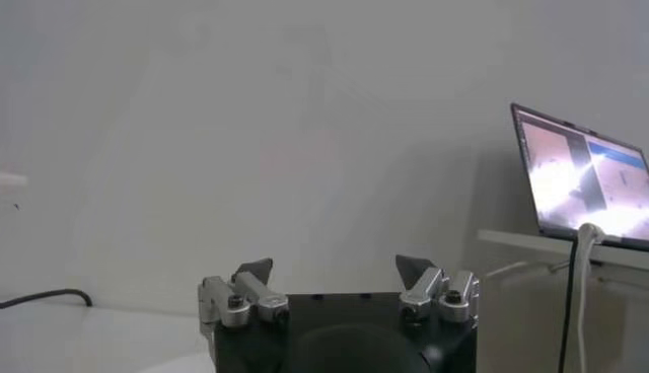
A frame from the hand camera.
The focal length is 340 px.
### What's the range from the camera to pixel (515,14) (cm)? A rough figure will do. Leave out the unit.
71

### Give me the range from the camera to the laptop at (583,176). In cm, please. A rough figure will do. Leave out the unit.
63

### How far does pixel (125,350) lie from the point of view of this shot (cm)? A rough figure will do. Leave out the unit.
39

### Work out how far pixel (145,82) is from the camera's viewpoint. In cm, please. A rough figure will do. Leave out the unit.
53

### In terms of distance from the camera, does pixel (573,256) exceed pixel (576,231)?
no

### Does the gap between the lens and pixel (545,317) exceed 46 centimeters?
yes

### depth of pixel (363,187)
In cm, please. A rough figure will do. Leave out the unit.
63

